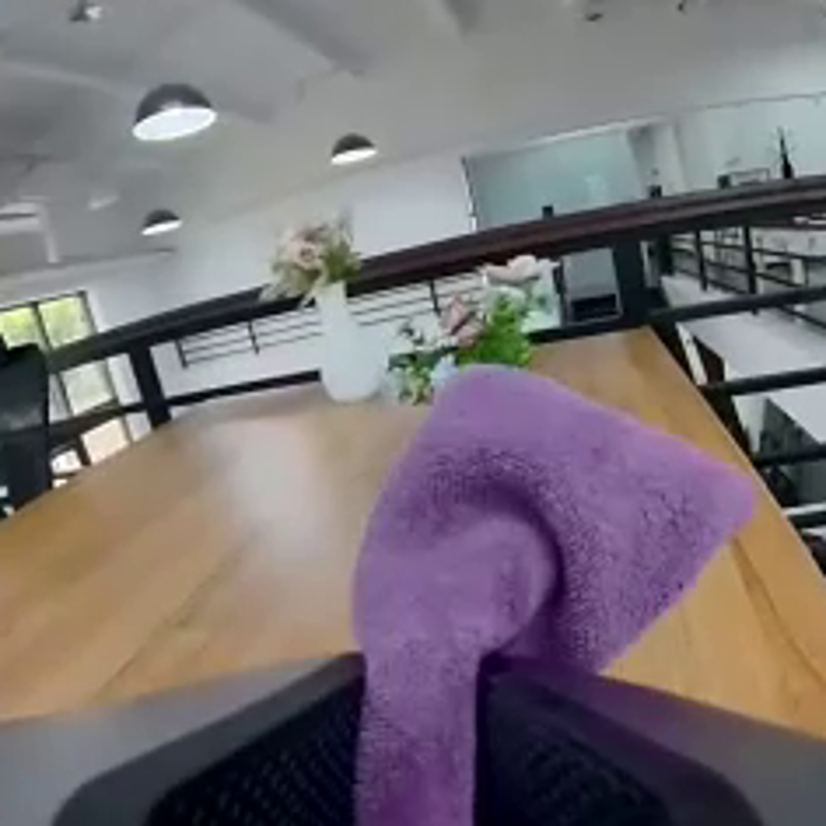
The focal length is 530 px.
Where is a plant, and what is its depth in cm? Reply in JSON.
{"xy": [320, 253], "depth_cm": 78.7}
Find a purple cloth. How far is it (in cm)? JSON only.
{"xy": [537, 519], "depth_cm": 10.6}
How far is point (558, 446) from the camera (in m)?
0.108
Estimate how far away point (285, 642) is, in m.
0.334
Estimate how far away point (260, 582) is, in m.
0.412
